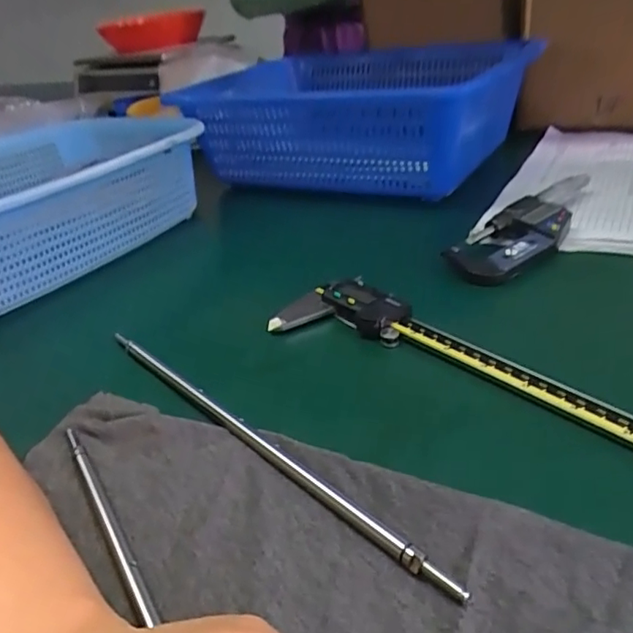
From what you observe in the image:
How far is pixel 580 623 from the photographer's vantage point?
18.8cm

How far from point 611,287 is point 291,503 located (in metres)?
0.297

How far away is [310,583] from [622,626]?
0.344 ft

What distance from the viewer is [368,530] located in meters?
0.224

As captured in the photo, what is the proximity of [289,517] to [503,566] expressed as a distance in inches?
3.40

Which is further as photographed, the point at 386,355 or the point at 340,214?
the point at 340,214

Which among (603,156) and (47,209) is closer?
(47,209)

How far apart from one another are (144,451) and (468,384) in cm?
17.4

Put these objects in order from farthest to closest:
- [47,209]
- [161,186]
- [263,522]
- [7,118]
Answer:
[7,118], [161,186], [47,209], [263,522]

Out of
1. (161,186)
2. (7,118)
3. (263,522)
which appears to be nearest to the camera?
(263,522)

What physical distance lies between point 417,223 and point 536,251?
136 millimetres

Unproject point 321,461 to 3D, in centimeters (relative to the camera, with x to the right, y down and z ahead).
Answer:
(0.2, 6.5, 25.9)

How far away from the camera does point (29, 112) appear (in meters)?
0.928

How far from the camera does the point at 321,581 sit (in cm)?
21.2

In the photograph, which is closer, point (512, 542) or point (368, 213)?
point (512, 542)

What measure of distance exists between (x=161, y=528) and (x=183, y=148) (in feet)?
1.209

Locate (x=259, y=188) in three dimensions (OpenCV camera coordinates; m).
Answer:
(-0.060, -0.135, 0.608)

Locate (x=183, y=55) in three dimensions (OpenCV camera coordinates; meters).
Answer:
(-0.193, -0.380, 0.833)

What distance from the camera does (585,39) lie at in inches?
23.28

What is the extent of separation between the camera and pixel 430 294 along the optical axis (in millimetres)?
476

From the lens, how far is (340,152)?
0.548 m

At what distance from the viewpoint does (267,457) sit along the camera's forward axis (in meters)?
0.270

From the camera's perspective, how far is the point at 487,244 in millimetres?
444
